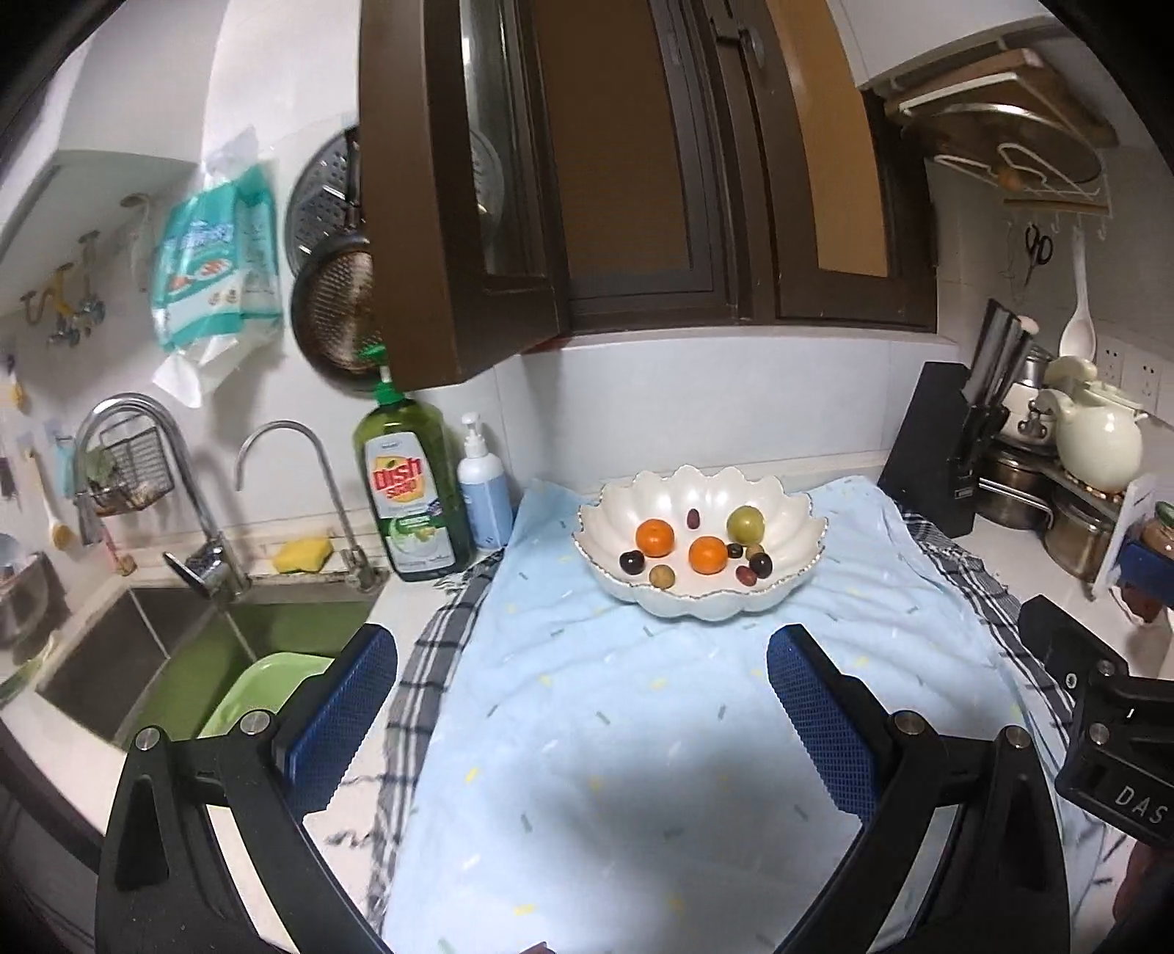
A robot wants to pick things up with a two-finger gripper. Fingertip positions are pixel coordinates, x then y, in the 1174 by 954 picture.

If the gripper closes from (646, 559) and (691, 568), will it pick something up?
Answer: No

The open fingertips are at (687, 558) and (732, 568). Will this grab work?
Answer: Yes

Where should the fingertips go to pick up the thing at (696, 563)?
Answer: [[673, 570], [742, 561]]

